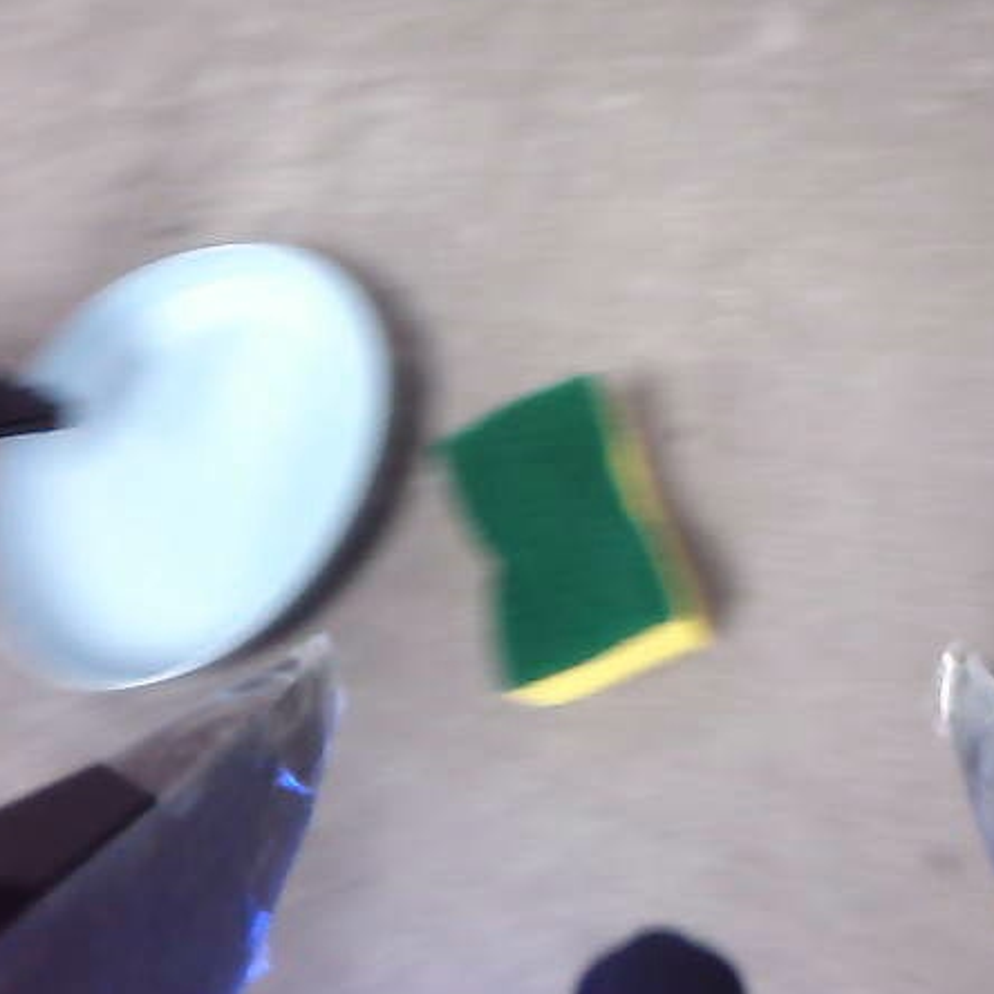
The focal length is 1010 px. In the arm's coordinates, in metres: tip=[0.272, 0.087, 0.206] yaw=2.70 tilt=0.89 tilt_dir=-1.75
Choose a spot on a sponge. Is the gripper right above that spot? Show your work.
Sponge: pixel (598, 605)
Spot straight below the gripper: (838, 860)
Gap right in the picture ~ -0.066 m
Gap up in the picture ~ 0.074 m
Picture right, in the arm's axes = (cos(yaw), sin(yaw)) = (cos(2.70), sin(2.70)) = (-0.904, 0.427)
Picture up, in the arm's axes = (-sin(yaw), cos(yaw)) = (-0.427, -0.904)
Move = gap right * picture right + gap up * picture up = -0.066 * (-0.904, 0.427) + 0.074 * (-0.427, -0.904) = (0.028, -0.095) m
New position = tip + move = (0.272, 0.087) + (0.028, -0.095) = (0.300, -0.008) m
Distance to move = sqrt(0.028**2 + (-0.095)**2) = 0.099 m
Lined up (within 0.02 m)? 0.099 >= 0.02, so no
